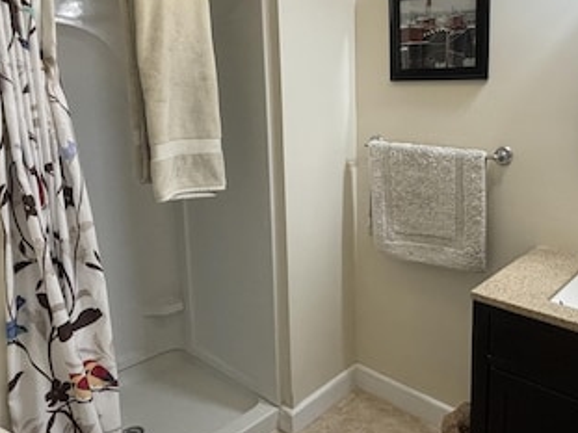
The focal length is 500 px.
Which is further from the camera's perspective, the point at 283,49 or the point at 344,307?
the point at 344,307

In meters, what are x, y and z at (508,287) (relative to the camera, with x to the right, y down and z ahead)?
(0.60, 0.19, 1.29)

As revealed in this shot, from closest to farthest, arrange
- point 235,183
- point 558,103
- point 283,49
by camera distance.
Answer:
point 558,103 < point 283,49 < point 235,183

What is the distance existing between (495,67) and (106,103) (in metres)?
1.67

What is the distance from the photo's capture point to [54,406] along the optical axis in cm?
151

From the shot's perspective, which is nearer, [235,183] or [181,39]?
[181,39]

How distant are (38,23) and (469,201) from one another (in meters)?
1.36

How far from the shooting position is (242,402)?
7.77ft

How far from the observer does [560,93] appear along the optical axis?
143 centimetres

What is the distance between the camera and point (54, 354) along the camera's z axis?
147 cm

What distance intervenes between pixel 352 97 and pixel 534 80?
2.61ft

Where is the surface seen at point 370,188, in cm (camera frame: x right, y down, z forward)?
(35, -12, 201)

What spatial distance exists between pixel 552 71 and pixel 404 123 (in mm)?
623

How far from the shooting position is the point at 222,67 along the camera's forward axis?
6.79 feet

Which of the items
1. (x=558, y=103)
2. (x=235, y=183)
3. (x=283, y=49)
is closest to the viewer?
(x=558, y=103)

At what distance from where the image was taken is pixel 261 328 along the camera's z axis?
224 centimetres

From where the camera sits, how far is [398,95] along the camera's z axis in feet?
6.28

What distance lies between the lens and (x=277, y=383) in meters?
2.21

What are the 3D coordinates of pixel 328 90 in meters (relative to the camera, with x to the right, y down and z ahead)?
(0.17, -0.51, 1.98)

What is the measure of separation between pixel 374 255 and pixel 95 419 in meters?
1.14

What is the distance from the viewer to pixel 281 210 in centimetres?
199

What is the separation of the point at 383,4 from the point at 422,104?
438 millimetres
